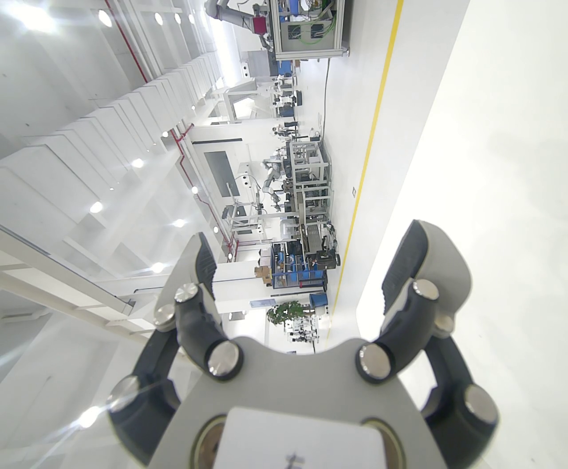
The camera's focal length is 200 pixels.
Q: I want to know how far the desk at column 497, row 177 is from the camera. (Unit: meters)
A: approx. 0.25 m
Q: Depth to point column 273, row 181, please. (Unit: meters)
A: approx. 4.36 m
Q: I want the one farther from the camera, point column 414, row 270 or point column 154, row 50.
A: point column 154, row 50
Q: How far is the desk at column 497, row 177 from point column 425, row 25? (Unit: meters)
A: approx. 1.62 m
